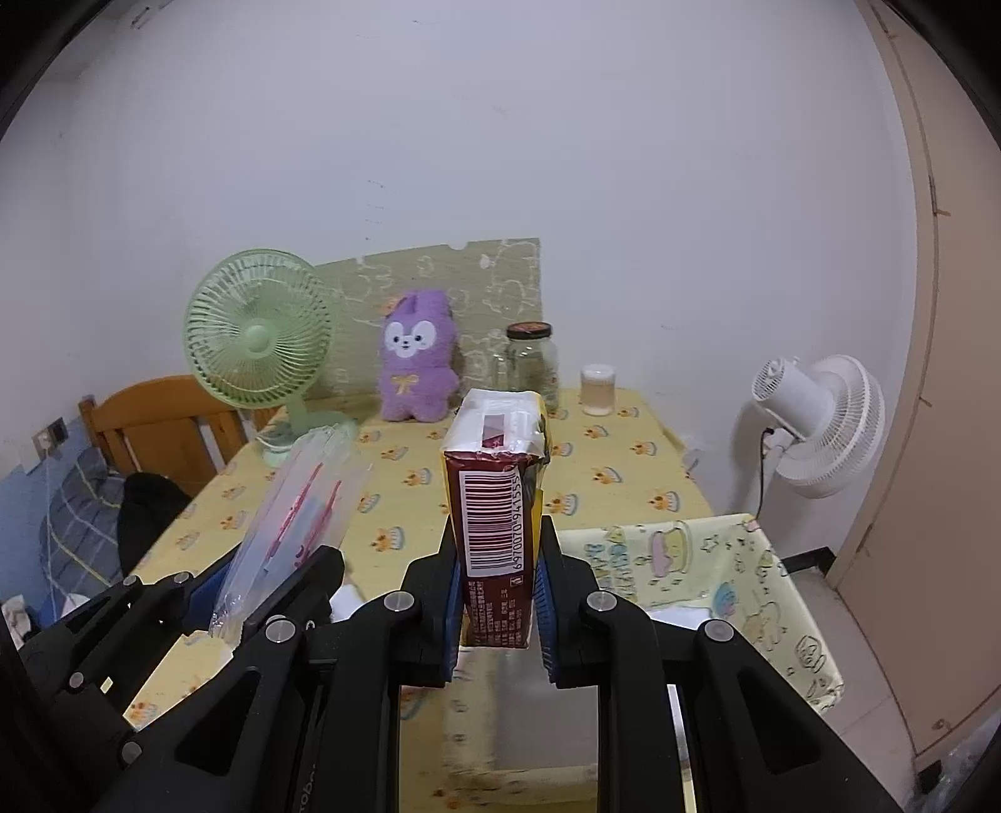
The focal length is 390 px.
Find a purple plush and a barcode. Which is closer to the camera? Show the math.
Purple plush: at (418, 379), depth ≈ 61.4 cm
Barcode: at (492, 495), depth ≈ 8.6 cm
Depths: 8.6 < 61.4
Closer to the camera: barcode
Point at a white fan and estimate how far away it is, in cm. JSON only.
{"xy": [829, 408], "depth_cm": 51.4}
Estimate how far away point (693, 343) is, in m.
0.682
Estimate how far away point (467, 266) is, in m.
0.638
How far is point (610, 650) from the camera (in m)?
0.063
